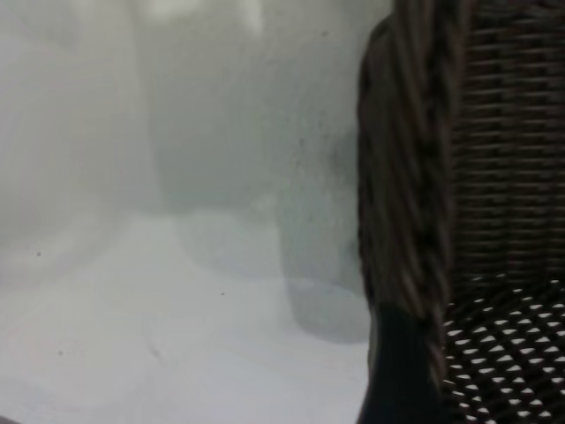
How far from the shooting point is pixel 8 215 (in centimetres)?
21.3

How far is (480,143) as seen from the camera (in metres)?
0.237

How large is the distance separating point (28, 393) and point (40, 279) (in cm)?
5.7

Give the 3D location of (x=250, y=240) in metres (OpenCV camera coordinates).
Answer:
(-0.017, 0.010, 0.246)

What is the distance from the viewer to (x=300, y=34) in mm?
219

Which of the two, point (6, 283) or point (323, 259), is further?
point (323, 259)

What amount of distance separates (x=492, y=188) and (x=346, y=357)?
114 millimetres

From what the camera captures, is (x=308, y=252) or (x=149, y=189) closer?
(x=149, y=189)

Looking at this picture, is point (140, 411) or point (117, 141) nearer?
point (117, 141)

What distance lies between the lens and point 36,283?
22.6 centimetres

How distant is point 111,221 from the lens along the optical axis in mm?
225

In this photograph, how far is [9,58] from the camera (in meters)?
0.194

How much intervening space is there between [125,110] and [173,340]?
0.355 feet

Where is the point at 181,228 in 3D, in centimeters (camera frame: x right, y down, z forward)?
(-4.6, 0.4, 23.5)

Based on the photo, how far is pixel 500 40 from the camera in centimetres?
22.3

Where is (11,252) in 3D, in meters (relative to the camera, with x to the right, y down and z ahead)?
(-0.111, 0.014, 0.219)

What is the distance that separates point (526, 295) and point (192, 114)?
18.0cm

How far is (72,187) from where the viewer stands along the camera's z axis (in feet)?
0.709

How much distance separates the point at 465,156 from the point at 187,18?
13.0 centimetres

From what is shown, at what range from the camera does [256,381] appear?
276 mm

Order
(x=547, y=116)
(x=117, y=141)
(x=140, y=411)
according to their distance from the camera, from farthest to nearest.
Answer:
1. (x=140, y=411)
2. (x=547, y=116)
3. (x=117, y=141)

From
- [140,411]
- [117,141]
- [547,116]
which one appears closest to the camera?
[117,141]

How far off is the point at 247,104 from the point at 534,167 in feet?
0.427
